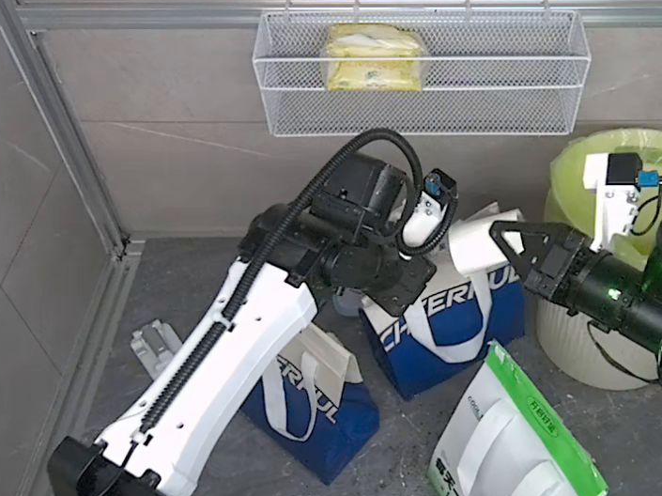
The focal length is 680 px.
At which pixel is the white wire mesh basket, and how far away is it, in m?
(478, 75), 0.906 m
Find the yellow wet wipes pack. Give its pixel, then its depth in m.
(360, 57), 0.888 m
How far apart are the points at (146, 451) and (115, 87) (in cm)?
76.5
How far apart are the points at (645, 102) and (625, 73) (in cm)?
6.7
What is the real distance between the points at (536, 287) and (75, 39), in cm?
79.2
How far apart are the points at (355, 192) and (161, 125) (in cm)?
64.3
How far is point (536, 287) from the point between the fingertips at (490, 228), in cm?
10.1
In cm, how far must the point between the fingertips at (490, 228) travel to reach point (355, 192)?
14.8
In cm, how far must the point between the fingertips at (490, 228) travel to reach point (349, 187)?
15.2
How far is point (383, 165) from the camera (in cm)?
59.9
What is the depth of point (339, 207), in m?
0.589
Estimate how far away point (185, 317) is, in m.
1.115
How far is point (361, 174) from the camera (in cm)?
58.2
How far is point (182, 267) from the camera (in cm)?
119.0
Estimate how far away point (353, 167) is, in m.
0.585
